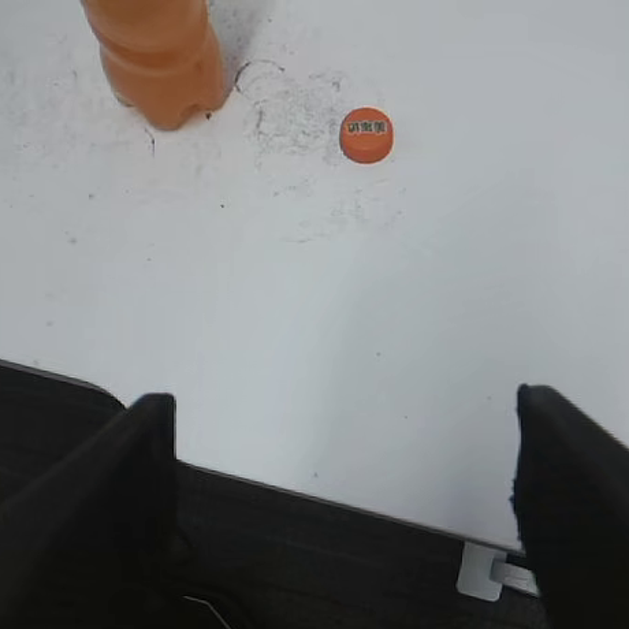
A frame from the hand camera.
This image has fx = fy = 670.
(1) Move the end effector until it points at the cap located at (367, 136) — how far in each direction, sideways and vertical, in cm?
Solution: 1.5 centimetres right, then 0.8 centimetres up
